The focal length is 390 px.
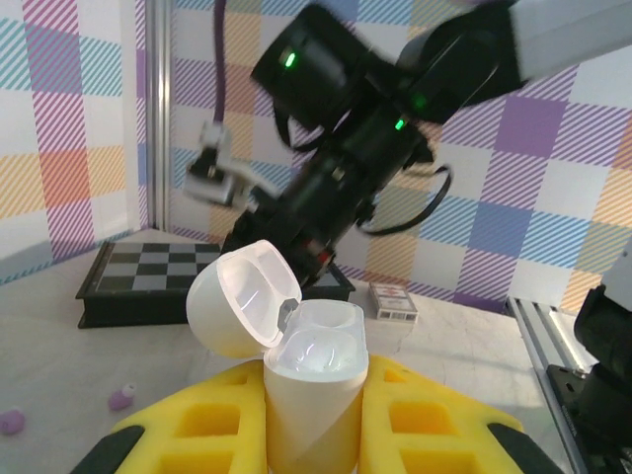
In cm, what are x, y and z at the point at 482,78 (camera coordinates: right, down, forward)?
(10.6, -9.8, 23.6)

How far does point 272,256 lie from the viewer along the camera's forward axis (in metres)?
0.101

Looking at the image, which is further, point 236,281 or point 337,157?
point 337,157

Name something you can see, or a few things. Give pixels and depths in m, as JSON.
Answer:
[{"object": "white charging case", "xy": [314, 380], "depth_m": 0.068}, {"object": "small card box", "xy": [393, 301], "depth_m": 0.588}]

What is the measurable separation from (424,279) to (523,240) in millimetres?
185

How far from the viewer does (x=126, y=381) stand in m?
0.388

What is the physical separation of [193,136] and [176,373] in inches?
21.28

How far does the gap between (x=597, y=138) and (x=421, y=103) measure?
20.62 inches

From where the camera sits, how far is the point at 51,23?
1.837 feet

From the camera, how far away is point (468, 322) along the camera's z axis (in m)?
0.594

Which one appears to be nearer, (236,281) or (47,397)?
(236,281)

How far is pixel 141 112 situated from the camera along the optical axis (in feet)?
2.535

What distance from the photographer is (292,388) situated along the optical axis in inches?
2.71

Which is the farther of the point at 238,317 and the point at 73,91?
the point at 73,91

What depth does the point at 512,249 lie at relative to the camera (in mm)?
679

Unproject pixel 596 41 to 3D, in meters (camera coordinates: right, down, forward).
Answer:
(0.186, -0.127, 0.249)

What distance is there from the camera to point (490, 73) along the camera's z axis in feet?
0.773

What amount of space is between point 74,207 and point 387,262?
1.879ft
